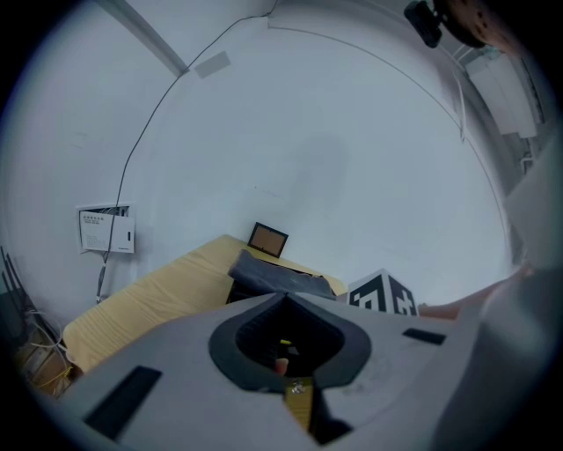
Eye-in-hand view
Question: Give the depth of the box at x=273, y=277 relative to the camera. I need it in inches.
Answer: Roughly 10.4 inches.

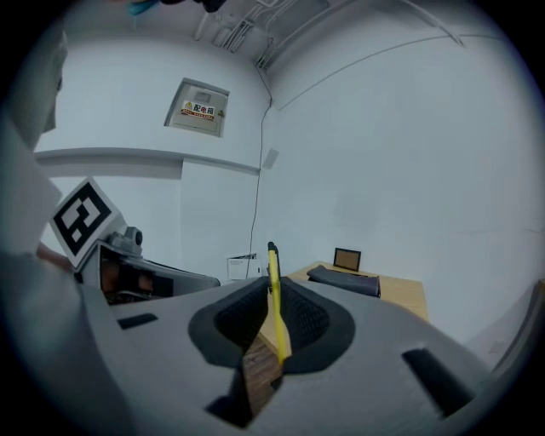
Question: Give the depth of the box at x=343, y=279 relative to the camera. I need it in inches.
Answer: Roughly 15.3 inches.

